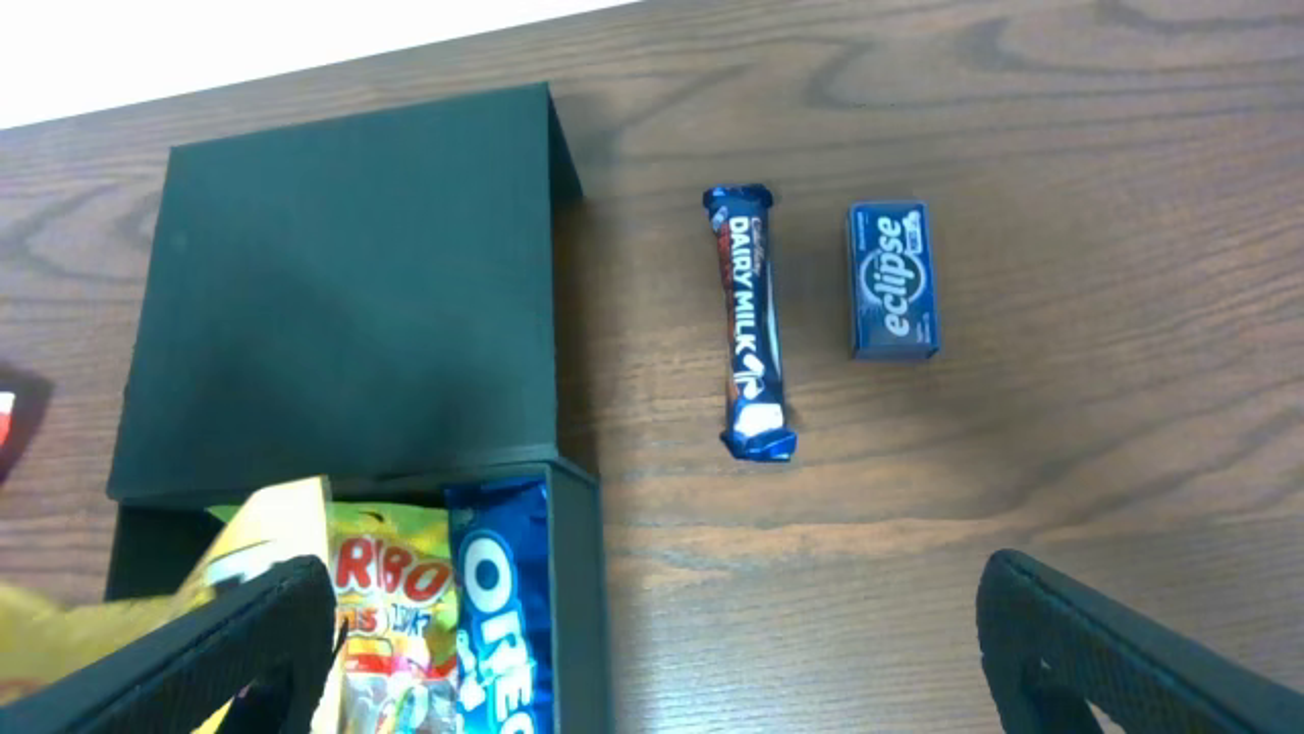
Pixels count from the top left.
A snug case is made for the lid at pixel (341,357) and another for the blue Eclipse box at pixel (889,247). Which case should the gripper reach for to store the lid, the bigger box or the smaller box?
the bigger box

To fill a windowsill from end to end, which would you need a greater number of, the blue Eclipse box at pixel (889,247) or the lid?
the blue Eclipse box

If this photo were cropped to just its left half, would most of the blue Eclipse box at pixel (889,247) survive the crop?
no

